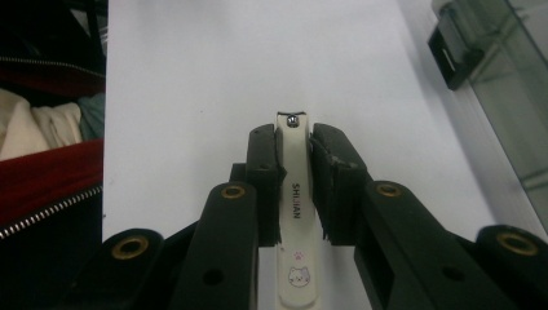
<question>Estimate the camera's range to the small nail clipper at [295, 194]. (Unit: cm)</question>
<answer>9.8 cm</answer>
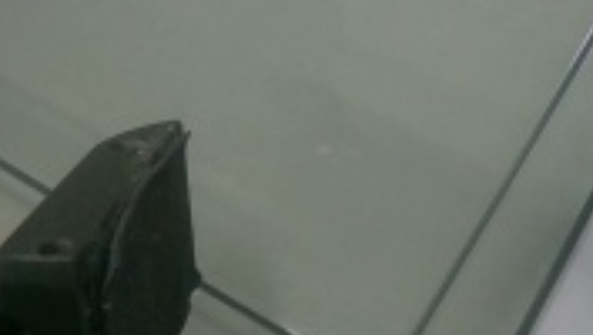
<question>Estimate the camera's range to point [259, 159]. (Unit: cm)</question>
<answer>13.5 cm</answer>
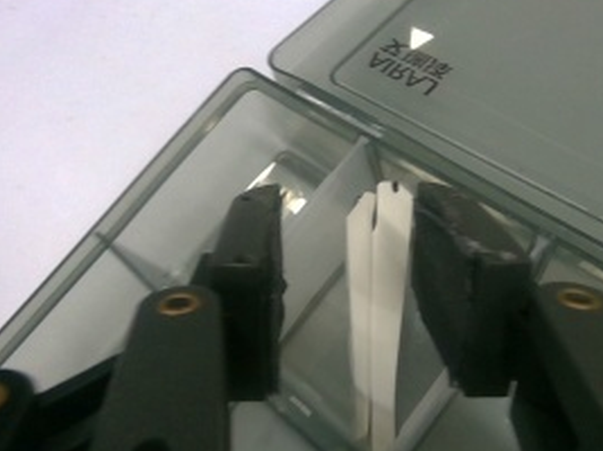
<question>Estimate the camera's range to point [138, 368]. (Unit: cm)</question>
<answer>6.3 cm</answer>
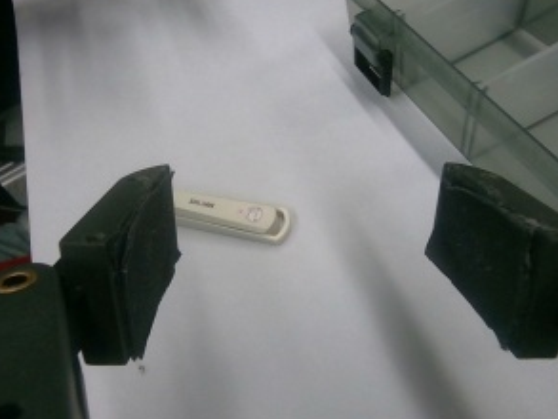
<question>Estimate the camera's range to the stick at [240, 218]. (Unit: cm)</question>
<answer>17.1 cm</answer>
